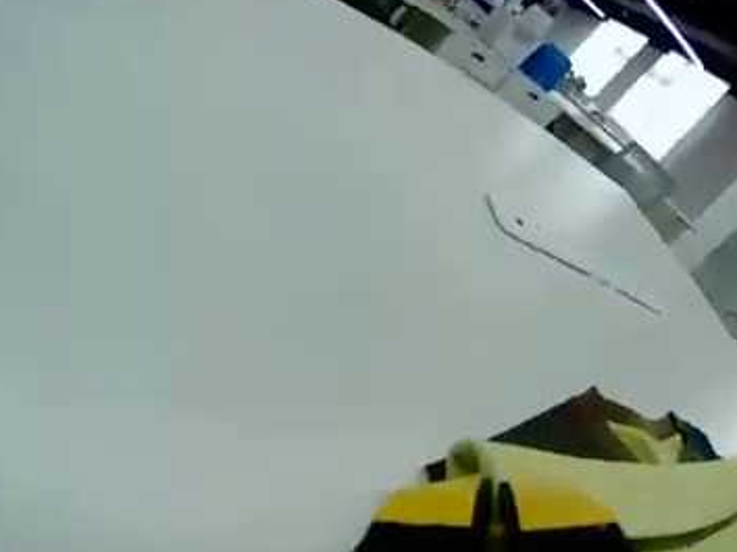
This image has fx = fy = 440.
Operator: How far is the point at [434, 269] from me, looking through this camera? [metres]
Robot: That's 0.258 m.
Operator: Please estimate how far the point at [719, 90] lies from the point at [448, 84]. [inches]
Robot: My estimate is 226.3 in.
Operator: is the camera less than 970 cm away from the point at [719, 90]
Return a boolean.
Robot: True
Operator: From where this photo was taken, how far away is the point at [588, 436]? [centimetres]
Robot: It's 20.8 cm away.
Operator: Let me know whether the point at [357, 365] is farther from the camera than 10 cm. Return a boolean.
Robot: True
